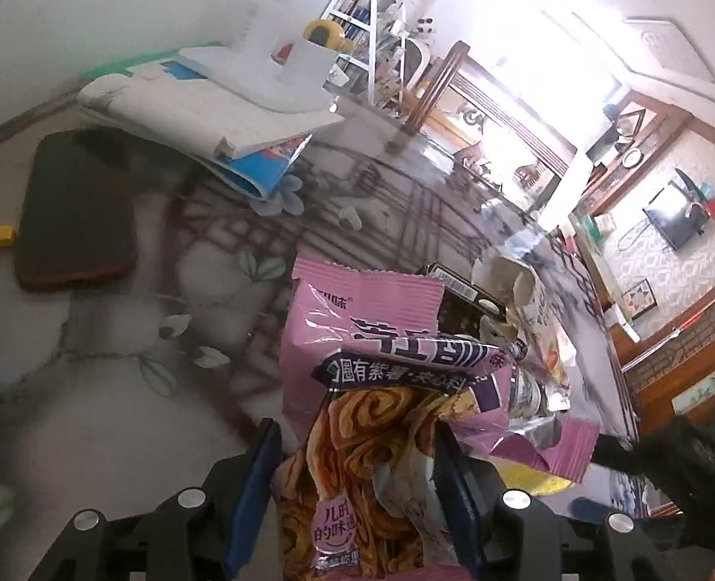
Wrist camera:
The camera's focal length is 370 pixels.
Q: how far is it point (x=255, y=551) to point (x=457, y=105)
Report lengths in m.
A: Roughly 0.778 m in a straight line.
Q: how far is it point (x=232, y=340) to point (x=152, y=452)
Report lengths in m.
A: Roughly 0.080 m in a straight line.
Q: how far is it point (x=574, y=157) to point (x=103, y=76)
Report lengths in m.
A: Roughly 0.818 m in a straight line.
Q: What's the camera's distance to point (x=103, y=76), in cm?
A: The depth is 22.9 cm.
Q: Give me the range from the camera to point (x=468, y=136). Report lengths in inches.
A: Looks like 27.9 in.
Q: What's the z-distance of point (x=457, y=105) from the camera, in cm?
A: The camera is 67.3 cm from point (x=457, y=105).
